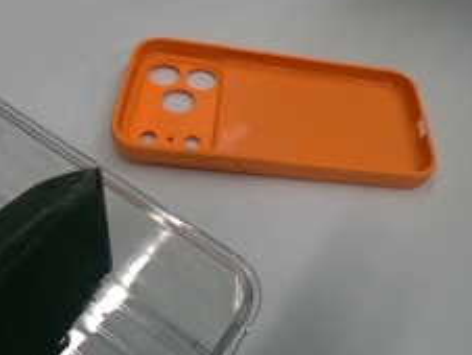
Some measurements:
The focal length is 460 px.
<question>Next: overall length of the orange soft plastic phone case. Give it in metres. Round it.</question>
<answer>Approximately 0.16 m.</answer>
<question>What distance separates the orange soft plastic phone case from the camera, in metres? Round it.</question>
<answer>Approximately 0.23 m.</answer>
